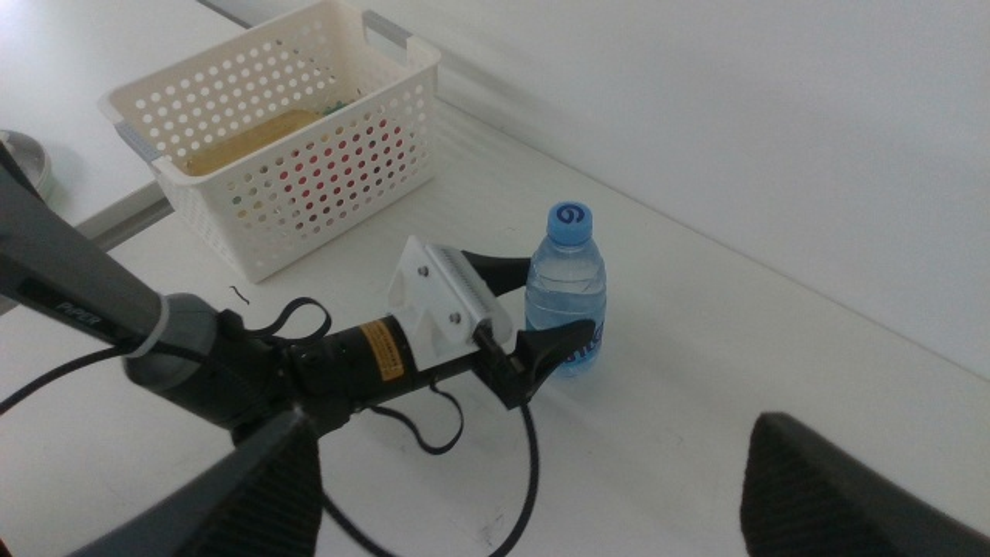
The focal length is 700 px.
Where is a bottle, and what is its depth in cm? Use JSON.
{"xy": [565, 283], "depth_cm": 50.6}
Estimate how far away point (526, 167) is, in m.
0.778
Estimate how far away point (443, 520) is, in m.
0.506
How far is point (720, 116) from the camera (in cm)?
60.9
